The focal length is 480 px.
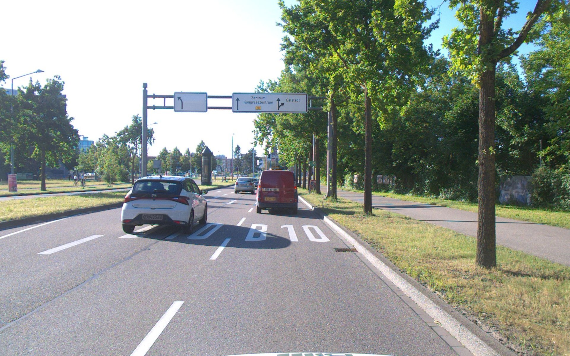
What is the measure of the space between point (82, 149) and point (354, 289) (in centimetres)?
5601

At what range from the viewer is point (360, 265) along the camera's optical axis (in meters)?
8.33

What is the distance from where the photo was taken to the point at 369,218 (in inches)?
622

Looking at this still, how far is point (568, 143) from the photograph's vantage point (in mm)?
25023

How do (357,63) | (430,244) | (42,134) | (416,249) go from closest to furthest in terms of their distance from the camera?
(416,249), (430,244), (357,63), (42,134)

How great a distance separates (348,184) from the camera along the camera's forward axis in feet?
185

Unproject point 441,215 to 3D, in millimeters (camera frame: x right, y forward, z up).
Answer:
(5384, 17019, -1362)

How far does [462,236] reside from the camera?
429 inches

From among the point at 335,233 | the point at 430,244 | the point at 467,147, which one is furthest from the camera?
the point at 467,147

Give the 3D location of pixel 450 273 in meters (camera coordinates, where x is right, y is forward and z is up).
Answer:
(2.30, 6.84, -1.33)

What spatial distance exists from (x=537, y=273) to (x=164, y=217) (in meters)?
7.84

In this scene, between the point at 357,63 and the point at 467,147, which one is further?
the point at 467,147

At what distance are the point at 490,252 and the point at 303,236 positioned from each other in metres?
4.75

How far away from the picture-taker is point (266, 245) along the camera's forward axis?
34.4ft

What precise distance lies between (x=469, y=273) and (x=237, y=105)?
2634cm

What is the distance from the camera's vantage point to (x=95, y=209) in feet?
62.5

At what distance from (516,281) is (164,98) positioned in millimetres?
28651

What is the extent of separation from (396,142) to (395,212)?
1883cm

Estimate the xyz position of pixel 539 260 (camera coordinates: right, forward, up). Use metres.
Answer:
(4.16, 7.97, -1.35)

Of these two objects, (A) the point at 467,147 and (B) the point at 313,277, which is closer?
(B) the point at 313,277

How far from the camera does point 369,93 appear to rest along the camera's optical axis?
1616 cm

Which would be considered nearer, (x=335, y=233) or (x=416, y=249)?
(x=416, y=249)

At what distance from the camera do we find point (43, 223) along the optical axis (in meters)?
13.7
